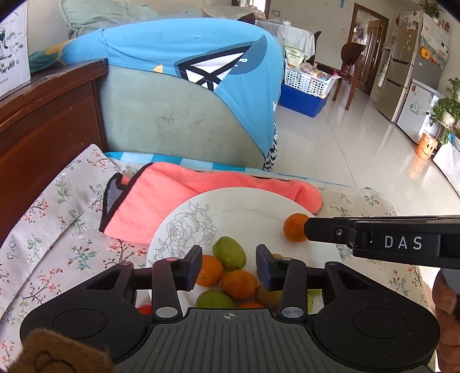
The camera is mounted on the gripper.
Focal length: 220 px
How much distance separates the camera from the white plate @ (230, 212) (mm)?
~253 millimeters
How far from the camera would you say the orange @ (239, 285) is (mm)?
~171 millimeters
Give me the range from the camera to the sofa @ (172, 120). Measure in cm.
~33.2 centimeters
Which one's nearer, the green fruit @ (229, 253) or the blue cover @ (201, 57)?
the green fruit
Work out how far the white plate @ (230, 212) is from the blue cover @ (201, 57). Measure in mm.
~220 millimeters
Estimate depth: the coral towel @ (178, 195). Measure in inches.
~10.0 inches
